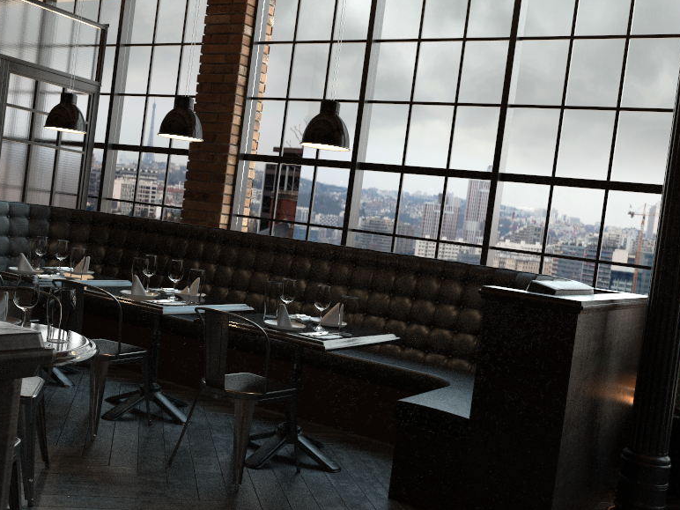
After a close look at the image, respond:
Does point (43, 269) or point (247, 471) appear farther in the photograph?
point (43, 269)

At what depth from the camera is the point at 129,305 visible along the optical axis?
4.59m

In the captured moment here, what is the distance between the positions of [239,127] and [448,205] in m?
2.15

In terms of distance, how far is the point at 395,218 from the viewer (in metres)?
6.31

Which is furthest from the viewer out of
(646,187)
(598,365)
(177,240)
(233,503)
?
(177,240)

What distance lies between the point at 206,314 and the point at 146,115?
4379 mm

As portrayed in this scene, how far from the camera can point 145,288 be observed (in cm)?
536

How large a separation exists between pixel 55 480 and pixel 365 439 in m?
2.05

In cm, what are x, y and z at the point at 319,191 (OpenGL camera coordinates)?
(-18, 54, -671)

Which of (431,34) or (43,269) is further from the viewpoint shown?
(431,34)

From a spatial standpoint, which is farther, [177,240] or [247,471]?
[177,240]

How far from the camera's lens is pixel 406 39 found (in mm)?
6318

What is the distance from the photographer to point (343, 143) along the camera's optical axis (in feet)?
14.2

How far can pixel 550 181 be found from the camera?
5668mm

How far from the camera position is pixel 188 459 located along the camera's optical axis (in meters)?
4.21

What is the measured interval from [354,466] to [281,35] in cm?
409

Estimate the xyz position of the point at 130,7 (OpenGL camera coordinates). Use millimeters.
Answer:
(-2133, 2523, -7950)

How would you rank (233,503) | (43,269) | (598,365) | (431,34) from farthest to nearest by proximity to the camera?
(431,34) > (43,269) > (598,365) > (233,503)

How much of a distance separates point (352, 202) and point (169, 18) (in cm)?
286

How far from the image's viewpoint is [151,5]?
7.81 m

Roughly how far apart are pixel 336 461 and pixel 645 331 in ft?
6.06

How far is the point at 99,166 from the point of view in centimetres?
810

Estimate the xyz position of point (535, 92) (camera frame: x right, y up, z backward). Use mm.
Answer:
(1448, 1197, -5764)
